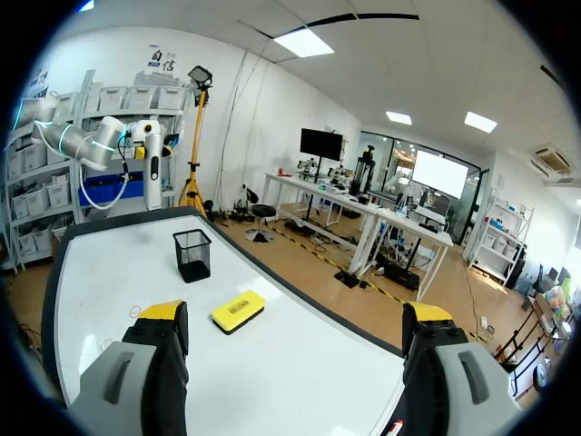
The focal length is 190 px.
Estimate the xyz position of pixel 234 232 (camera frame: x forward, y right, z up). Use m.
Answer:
(2.400, -0.789, -0.124)

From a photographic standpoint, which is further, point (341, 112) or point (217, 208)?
point (341, 112)

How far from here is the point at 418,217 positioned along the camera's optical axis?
1712 millimetres

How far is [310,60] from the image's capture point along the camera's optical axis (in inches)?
85.45

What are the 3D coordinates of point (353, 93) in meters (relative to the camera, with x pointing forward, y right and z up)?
(3.147, 1.195, 2.657)

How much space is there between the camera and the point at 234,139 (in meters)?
2.543

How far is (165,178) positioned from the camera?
1.895 metres

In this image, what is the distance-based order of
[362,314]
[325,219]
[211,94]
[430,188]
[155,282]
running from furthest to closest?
[325,219] → [211,94] → [430,188] → [362,314] → [155,282]

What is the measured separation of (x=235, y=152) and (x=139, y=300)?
2.722 metres

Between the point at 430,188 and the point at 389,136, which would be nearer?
the point at 430,188

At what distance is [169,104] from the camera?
4.129 feet

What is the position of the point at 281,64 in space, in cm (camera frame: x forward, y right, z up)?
(241.6, -22.9, 268.4)

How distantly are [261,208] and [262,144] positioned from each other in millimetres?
1391

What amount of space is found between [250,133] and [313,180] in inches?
48.76

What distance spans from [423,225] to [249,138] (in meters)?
2.646

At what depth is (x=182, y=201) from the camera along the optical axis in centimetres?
207.1

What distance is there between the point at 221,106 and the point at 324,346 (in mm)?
2815

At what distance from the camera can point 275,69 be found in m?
2.469

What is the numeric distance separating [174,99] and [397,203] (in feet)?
10.180

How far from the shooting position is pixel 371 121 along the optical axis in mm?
4794

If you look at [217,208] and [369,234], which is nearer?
[369,234]

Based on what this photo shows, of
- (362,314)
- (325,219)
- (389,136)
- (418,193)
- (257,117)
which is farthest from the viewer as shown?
(389,136)

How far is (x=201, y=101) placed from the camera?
4.487 feet
